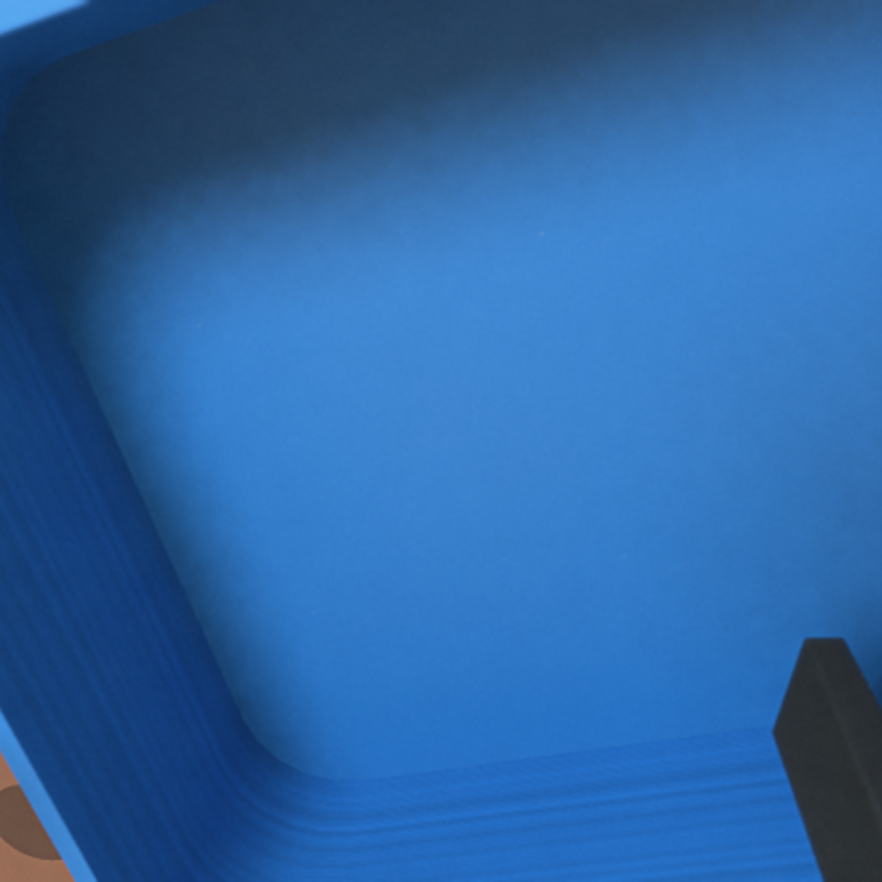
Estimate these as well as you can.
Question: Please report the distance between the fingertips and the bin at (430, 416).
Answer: Approximately 4.7 centimetres

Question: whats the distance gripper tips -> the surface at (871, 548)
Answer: Approximately 8.4 centimetres

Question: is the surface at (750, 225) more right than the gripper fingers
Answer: Yep

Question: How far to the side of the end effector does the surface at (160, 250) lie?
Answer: 2.6 centimetres to the left

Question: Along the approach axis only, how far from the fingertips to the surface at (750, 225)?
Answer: Approximately 4.5 centimetres

